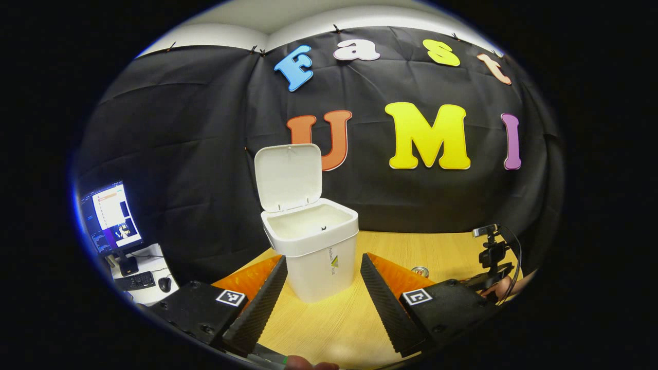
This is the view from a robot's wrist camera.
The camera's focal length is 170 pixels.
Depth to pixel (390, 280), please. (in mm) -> That's 91 millimeters.
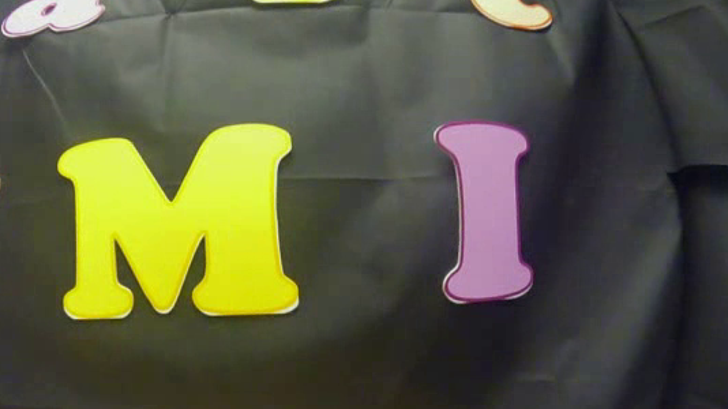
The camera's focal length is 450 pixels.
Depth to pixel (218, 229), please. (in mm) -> That's 576 millimeters.
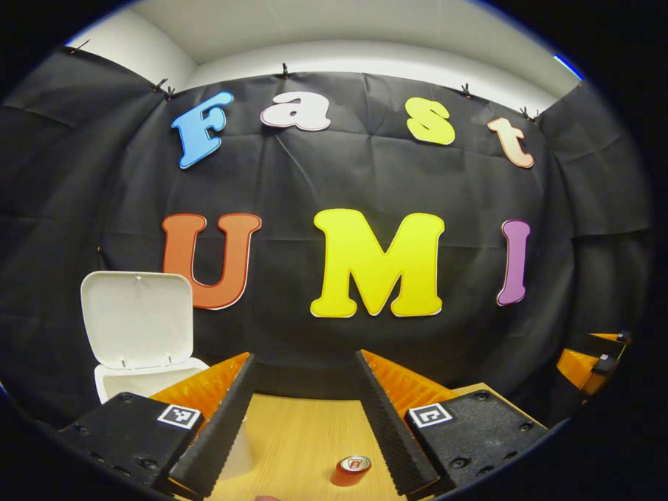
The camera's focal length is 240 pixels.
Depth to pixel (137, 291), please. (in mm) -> That's 260 millimeters.
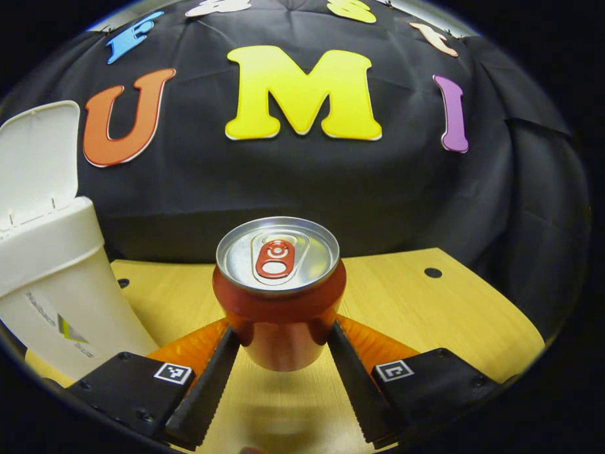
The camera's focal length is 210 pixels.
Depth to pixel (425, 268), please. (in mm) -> That's 471 millimeters.
